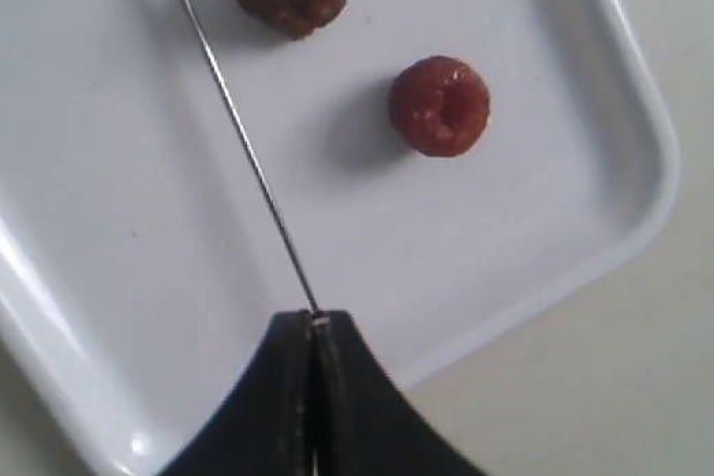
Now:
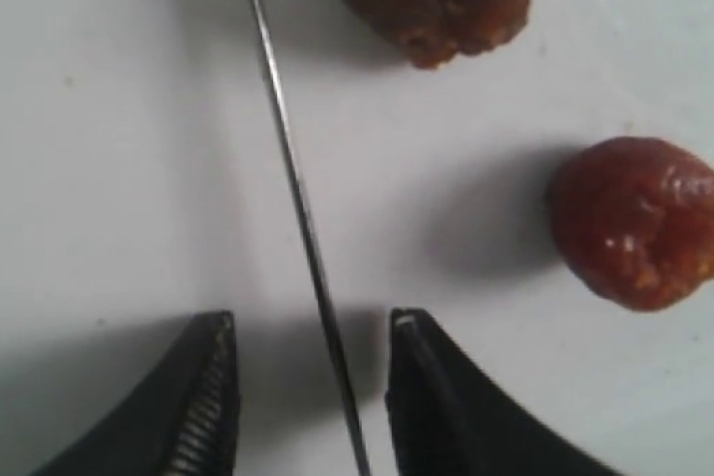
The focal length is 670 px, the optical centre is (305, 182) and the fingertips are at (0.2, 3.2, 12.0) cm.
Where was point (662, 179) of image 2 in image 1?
[438, 73]
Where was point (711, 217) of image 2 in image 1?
[471, 90]
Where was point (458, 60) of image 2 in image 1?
[315, 32]
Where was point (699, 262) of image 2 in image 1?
[476, 120]
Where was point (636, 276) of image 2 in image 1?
[436, 131]
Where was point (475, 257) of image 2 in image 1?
[354, 155]
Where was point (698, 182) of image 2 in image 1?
[456, 71]
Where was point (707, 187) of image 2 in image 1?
[462, 72]
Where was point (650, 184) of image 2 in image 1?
[432, 78]
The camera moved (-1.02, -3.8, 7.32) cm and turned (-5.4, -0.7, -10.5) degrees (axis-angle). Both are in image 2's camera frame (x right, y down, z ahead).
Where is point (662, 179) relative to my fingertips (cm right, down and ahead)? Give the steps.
Match in image 1: (438, 73)
Lens distortion: small
With the camera's turn undone = (438, 73) rotated by (5.4, 0.7, 10.5) degrees = (473, 35)
Disparity in x = 473 − 662 = -189 px
Pixels from centre = 473 − 305 = 168 px
Depth = (focal length × move right − pixels from centre × move ahead) / disparity = (670 × (-1.02) − 168 × 7.32) / (-189) = (-683.4 − 1229.76) / (-189) = -1913.16 / (-189) = 10.1 cm
Right of the camera = (x − centre x) × depth / focal length = (662 − 305) × 10.1 / 670 = 5.4 cm
Down from the camera = (y − centre y) × depth / focal length = (179 − 182) × 10.1 / 670 = 0.0 cm
Offset = (right, down, depth) − fingertips = (5.4, 0.0, 10.1) − (0.2, 3.2, 12.0) = (5.2, -3.2, -1.9) cm
Would closing now pinch that exact spot? no
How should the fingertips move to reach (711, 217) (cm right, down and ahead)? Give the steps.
Match in image 1: (471, 90)
Lens distortion: small
With the camera's turn undone = (471, 90) rotated by (5.4, 0.7, 10.5) degrees = (502, 58)
Disparity in x = 502 − 711 = -209 px
Pixels from centre = 502 − 305 = 197 px
Depth = (focal length × move right − pixels from centre × move ahead) / disparity = (670 × (-1.02) − 197 × 7.32) / (-209) = (-683.4 − 1442.04) / (-209) = -2125.44 / (-209) = 10.2 cm
Right of the camera = (x − centre x) × depth / focal length = (711 − 305) × 10.2 / 670 = 6.2 cm
Down from the camera = (y − centre y) × depth / focal length = (217 − 182) × 10.2 / 670 = 0.5 cm
Offset = (right, down, depth) − fingertips = (6.2, 0.5, 10.2) − (0.2, 3.2, 12.0) = (6.0, -2.7, -1.8) cm
Would closing now pinch that exact spot? no
